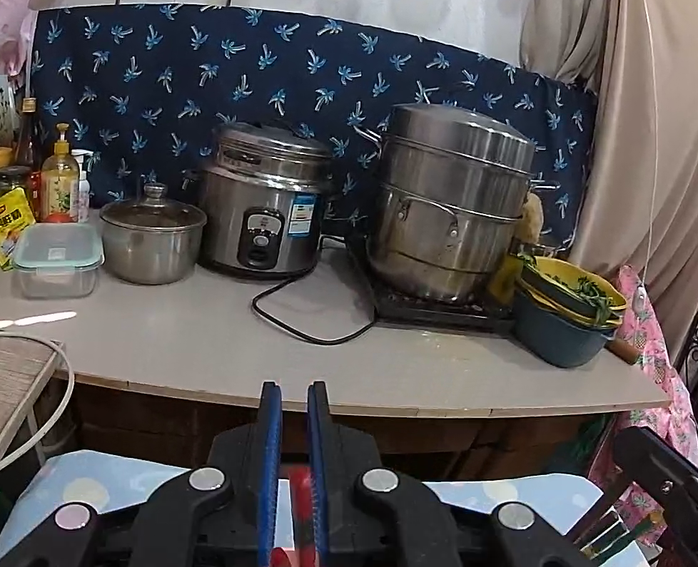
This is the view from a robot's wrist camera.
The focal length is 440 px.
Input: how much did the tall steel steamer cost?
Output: can't tell from a photo
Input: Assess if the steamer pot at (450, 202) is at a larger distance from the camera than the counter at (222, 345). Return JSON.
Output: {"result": true}
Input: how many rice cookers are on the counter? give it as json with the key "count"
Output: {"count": 1}
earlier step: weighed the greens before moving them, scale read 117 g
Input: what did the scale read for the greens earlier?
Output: the scale read 117 g for the greens.
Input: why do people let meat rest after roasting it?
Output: resting lets the juices settle back into the meat so fewer run out when you cut it.
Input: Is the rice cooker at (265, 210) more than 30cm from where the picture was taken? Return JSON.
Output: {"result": true}
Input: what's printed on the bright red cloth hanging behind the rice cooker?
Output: the cloth behind the rice cooker is actually dark blue, with a light blue palm tree print.
